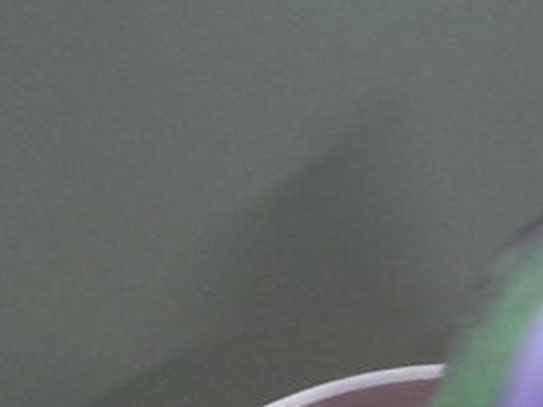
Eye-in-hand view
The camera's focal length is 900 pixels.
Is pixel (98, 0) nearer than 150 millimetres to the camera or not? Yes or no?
No
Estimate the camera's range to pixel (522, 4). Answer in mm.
Its depth is about 241 millimetres.
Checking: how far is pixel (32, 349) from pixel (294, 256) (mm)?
About 68 millimetres, straight-line.
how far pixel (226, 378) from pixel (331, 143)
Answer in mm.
It comes to 65 millimetres.
